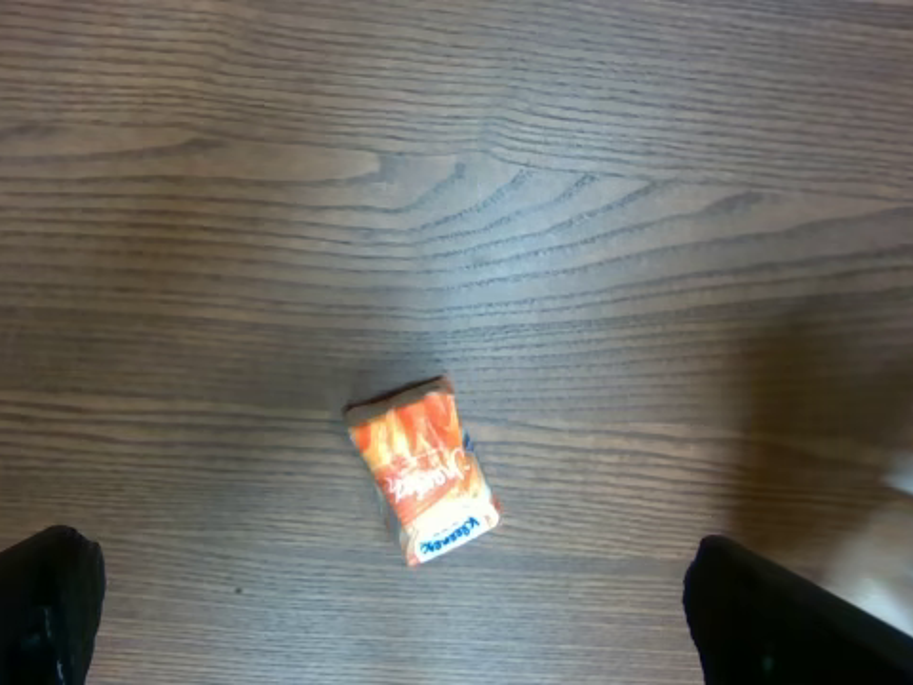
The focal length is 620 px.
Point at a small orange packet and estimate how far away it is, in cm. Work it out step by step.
Pixel: (406, 427)
Edges: (394, 393), (453, 546)
Span in pixels = sqrt((453 - 394)**2 + (546 - 393)**2) = 164 px
Actual span ~ 7.5 cm
Depth = focal length * actual span / span in pixels = 620 * 7.5 / 164 = 28.4 cm
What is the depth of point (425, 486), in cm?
27.7
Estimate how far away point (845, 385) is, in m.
0.320
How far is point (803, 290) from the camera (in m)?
0.311
